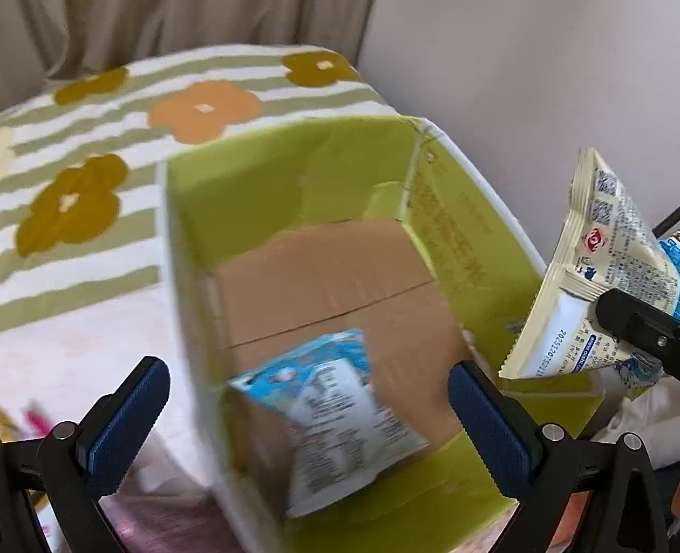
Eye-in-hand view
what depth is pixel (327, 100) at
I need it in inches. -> ~34 inches
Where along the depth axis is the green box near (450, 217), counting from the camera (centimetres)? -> ~33 centimetres
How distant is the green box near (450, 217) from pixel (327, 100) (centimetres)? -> ~70 centimetres
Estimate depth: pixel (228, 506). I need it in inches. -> ~5 inches
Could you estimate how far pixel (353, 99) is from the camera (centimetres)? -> ~87 centimetres
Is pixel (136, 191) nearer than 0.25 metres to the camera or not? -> no
